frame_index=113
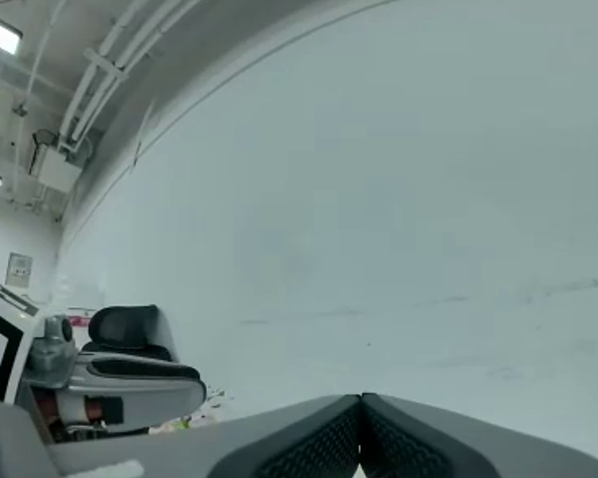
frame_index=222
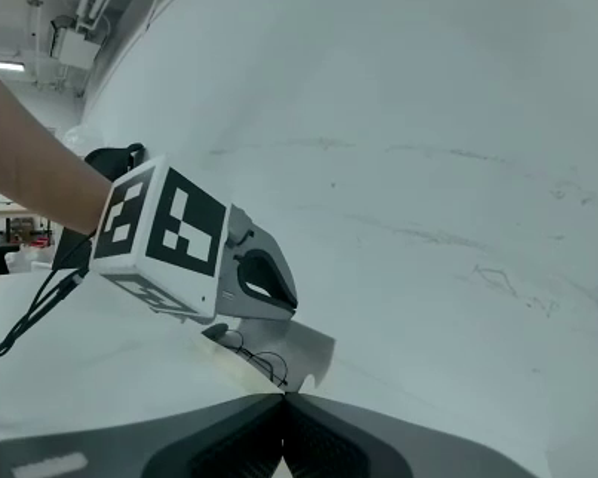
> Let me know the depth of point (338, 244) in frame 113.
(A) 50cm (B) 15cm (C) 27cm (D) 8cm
A
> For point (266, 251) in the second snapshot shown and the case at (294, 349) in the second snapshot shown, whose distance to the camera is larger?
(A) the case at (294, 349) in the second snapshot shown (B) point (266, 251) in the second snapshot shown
A
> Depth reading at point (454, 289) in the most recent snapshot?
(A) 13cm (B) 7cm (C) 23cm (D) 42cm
C
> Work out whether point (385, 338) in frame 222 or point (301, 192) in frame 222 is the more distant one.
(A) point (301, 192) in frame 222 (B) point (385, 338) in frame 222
A
